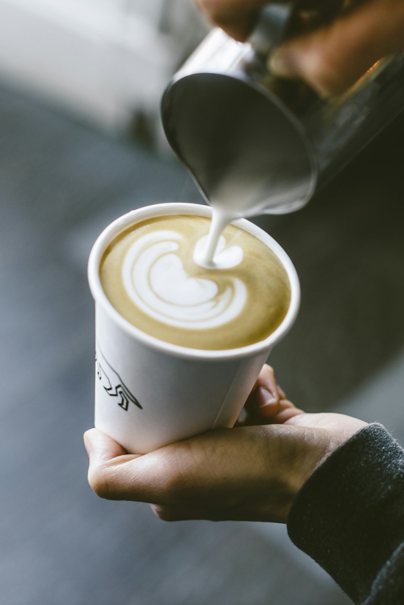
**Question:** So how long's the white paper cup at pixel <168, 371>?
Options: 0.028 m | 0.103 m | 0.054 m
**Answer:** 0.103 m

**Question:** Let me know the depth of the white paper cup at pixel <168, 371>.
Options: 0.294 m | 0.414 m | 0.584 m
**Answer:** 0.294 m

